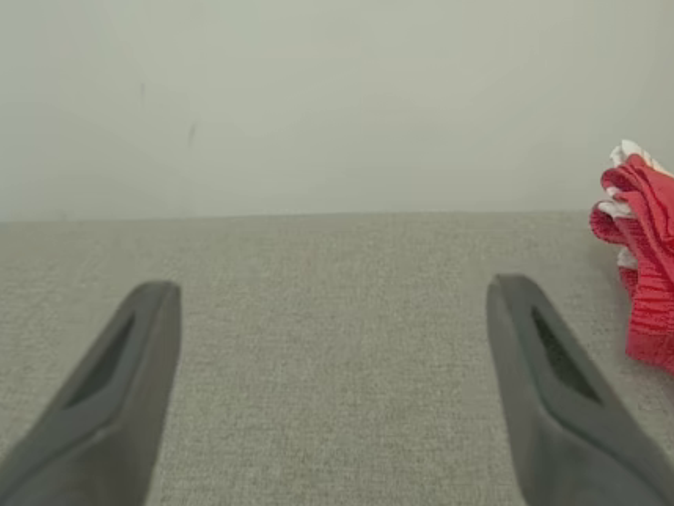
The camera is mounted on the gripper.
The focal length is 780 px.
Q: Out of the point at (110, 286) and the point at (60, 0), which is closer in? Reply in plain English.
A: The nearer to the camera, of the point at (110, 286) and the point at (60, 0), is the point at (110, 286).
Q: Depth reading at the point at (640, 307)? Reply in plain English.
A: Along the camera's viewing axis, the point at (640, 307) is 290 mm out.
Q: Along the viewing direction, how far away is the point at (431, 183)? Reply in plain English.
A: The scene depth at the point at (431, 183) is 609 mm.
